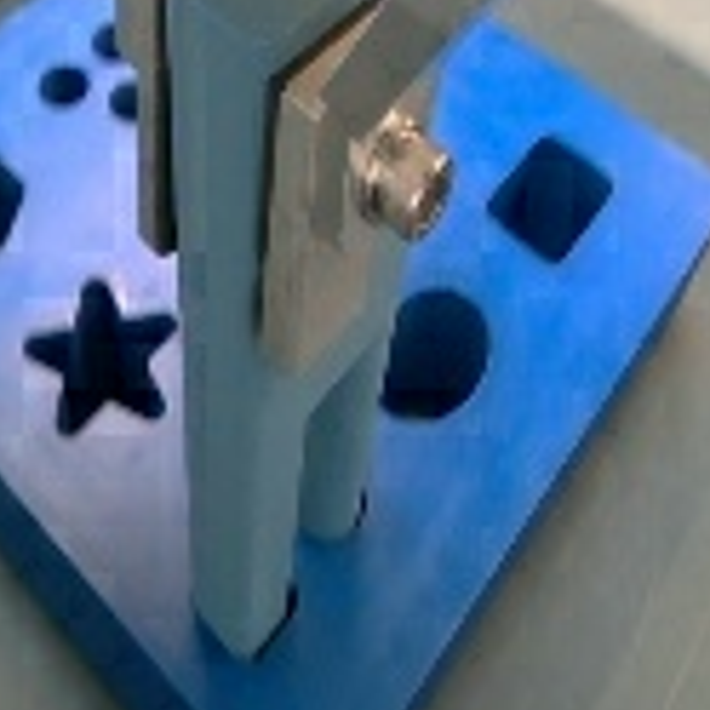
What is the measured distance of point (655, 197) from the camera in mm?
328

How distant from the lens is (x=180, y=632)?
22.1 centimetres

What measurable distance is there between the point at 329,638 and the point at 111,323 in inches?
3.90

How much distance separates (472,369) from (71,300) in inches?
5.04

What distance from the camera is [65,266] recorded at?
27.3 cm

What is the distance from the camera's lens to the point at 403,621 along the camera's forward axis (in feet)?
0.767

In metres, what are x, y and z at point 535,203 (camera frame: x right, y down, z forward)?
(0.065, -0.042, 0.354)

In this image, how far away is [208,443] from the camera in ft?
0.563

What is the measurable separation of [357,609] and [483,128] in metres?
0.154

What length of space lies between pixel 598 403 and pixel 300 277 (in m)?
0.170

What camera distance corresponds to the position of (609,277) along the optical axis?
30.5 centimetres

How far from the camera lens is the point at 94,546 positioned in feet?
0.748

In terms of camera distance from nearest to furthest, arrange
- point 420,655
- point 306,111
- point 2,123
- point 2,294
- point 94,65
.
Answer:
1. point 306,111
2. point 420,655
3. point 2,294
4. point 2,123
5. point 94,65

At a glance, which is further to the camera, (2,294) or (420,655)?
(2,294)

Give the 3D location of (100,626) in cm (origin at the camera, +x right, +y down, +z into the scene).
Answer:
(-6.9, 5.6, 23.5)

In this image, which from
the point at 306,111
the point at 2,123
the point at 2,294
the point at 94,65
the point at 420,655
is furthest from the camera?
the point at 94,65

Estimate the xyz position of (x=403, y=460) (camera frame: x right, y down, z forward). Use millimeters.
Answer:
(13, 23, 258)

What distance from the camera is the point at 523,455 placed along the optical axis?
265mm

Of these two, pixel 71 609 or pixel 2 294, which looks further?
pixel 2 294

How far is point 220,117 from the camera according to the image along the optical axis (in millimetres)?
121

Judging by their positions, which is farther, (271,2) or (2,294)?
(2,294)

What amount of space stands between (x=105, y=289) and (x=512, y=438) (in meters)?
0.125

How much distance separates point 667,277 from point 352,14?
0.699 feet
